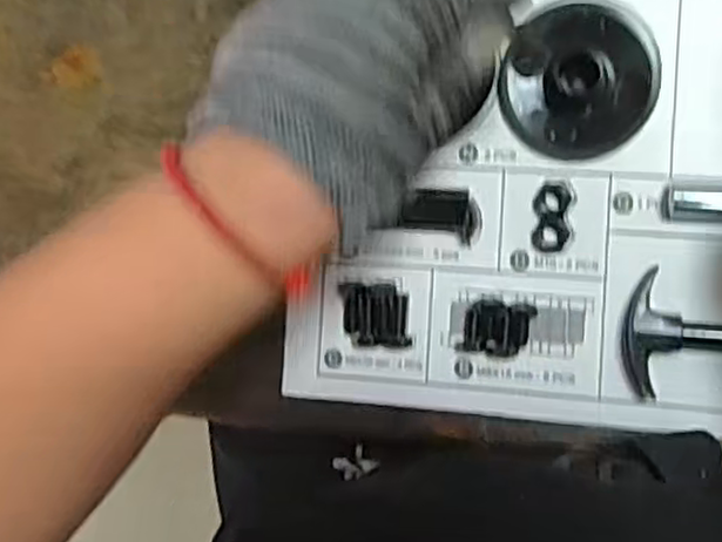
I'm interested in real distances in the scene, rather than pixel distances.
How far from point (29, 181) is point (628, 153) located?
310 mm

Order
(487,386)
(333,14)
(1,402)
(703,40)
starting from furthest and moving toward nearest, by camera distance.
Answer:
(487,386) → (703,40) → (1,402) → (333,14)

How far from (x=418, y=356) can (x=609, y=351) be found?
90 millimetres

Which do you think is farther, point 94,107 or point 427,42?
point 94,107

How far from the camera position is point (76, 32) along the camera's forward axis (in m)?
0.419

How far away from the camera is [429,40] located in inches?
9.49

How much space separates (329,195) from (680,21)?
0.661ft

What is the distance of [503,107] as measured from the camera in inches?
13.96

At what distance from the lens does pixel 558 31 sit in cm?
34.1

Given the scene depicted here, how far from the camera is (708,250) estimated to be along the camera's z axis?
0.334 m

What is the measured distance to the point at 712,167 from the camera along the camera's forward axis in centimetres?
33.4

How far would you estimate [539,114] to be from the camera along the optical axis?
1.148 feet

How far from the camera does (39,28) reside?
0.427m

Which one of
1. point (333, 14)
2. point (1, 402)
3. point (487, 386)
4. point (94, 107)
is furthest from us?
point (94, 107)

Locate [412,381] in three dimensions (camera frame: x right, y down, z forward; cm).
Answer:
(2.7, 5.2, 38.2)

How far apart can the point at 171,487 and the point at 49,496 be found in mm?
396

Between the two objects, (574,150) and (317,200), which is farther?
(574,150)

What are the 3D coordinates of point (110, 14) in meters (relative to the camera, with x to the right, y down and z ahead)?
(-0.129, -0.135, 0.414)

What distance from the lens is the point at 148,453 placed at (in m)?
0.650

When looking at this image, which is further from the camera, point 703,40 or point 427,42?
point 703,40

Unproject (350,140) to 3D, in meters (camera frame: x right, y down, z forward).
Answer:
(-0.002, -0.040, 0.233)

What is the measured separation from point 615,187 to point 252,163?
0.186 metres

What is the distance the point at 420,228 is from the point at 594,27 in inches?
4.91
